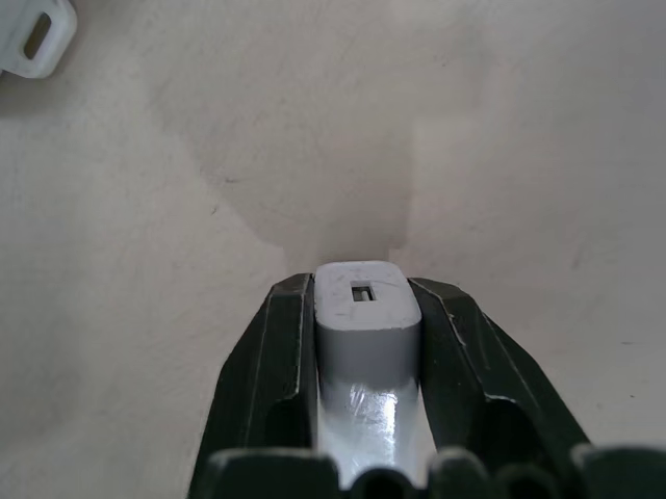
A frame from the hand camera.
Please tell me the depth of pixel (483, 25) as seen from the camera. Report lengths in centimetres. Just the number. 9.4
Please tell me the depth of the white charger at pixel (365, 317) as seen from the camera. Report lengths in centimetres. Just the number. 8.2
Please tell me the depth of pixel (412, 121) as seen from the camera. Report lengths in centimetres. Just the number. 10.1
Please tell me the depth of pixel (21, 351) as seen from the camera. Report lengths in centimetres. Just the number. 12.6
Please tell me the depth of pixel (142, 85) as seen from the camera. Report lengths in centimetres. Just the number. 9.9
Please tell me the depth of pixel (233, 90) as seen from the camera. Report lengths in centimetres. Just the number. 9.9
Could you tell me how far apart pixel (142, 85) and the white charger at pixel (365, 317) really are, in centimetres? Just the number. 7.7
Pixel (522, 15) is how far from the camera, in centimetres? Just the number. 9.3
